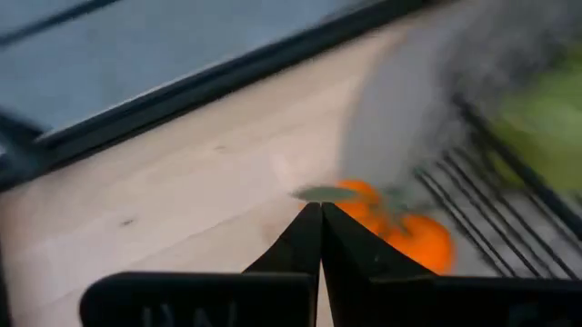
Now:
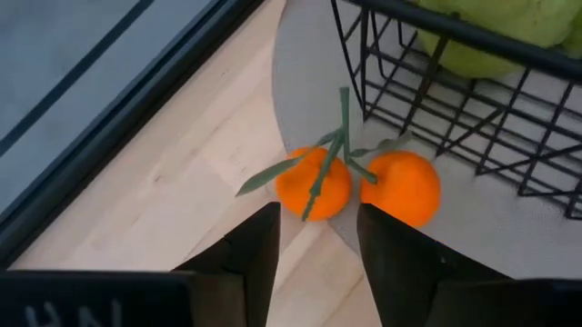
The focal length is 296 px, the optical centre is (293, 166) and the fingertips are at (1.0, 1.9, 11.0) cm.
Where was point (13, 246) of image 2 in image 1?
[79, 151]
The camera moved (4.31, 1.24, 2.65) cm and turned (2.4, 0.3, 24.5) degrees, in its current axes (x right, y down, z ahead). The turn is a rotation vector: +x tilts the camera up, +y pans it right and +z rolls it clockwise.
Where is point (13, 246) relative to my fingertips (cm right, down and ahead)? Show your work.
Same point in image 1: (79, 151)
Lens distortion: small
Corrected for the turn = (79, 151) rotated by (-2.4, -0.3, -24.5) degrees = (91, 254)
Disparity in x = 91 - 13 = 78 px
Pixels from centre = 91 - 293 = -202 px
Depth = (focal length * move right - pixels from centre * move ahead) / disparity = (296 * 4.31 - (-202) * 2.65) / 78 = (1275.76 - (-535.3)) / 78 = 1811.06 / 78 = 23.2 cm
Right of the camera ~ -22.3 cm
Down from the camera ~ 6.4 cm
From the fingertips = (right, down, depth) - fingertips = (-22.3, 6.4, 23.2) - (1.0, 1.9, 11.0) = (-23.3, 4.5, 12.2) cm
Would the fingertips close on that exact spot? no
